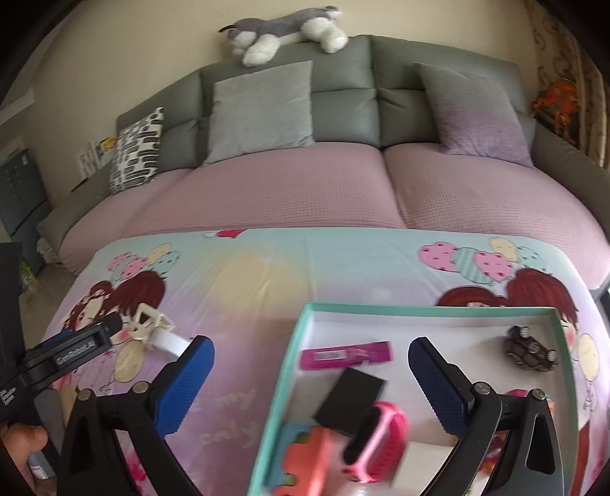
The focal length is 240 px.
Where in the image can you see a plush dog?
(282, 30)

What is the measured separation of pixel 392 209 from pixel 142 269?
1.591 ft

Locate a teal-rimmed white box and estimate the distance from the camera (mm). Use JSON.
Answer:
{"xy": [300, 324], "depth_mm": 208}

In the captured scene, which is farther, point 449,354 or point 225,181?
point 225,181

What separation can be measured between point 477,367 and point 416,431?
0.09 metres

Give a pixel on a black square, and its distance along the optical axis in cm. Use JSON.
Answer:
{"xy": [351, 397], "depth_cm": 15.4}

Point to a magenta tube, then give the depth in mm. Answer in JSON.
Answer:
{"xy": [345, 355], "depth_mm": 196}

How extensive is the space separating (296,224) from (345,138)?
1.800 ft

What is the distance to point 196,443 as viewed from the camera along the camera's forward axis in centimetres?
15.8

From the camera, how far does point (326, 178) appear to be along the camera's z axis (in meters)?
0.50

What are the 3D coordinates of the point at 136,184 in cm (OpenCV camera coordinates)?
(-80.6, -39.6, 82.4)

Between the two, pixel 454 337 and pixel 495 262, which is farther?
pixel 495 262

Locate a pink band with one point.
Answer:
(376, 438)

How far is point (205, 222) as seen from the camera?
450 mm

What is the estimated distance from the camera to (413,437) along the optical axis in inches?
5.51

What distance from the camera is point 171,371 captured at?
7.4 centimetres

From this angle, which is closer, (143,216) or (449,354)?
(449,354)

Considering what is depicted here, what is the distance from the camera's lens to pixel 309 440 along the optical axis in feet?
0.46

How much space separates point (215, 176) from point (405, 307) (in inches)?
25.42

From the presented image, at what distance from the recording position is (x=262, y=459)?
0.13 m

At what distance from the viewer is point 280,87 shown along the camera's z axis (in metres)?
0.63

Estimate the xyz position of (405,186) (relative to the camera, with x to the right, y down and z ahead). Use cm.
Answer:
(22.1, -19.2, 48.5)

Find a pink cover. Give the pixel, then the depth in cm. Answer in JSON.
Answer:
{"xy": [266, 190], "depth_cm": 49.2}
